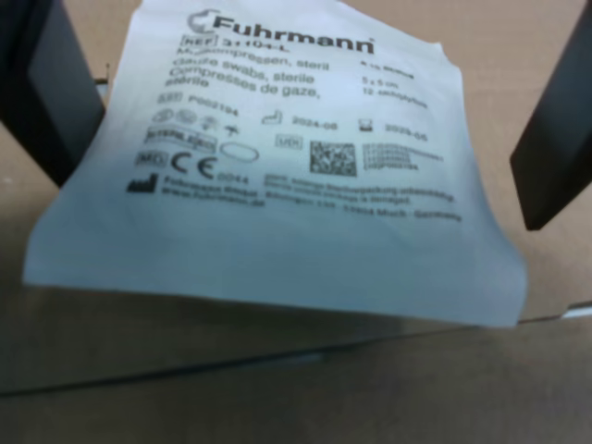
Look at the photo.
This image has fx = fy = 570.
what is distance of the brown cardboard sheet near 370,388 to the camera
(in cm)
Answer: 10.5 centimetres.
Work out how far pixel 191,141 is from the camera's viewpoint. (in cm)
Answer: 10.0 centimetres.
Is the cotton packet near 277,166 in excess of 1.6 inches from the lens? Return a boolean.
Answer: True
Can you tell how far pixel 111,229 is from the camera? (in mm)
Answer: 89 millimetres.
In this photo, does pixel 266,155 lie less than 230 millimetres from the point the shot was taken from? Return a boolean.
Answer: True
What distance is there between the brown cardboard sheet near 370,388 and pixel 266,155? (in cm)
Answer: 4.7 centimetres.
